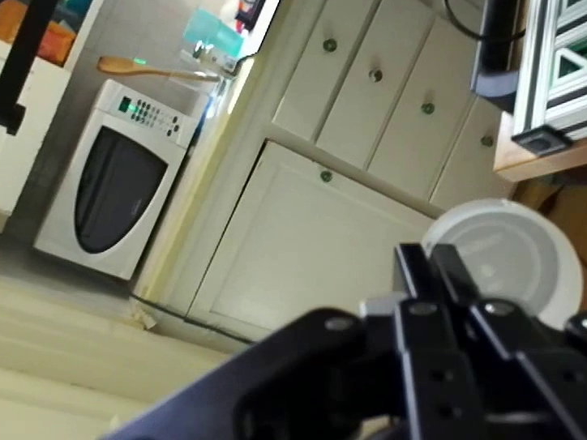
farther from camera (point (206, 284) vs point (267, 355)) ... point (206, 284)
point (213, 130) distance to camera (feet) ... 5.3
viewer distance to point (101, 297) (feet) ... 5.4
distance from camera to point (516, 239) (feet) ... 0.6
point (176, 311) z-depth (feet) ... 5.2
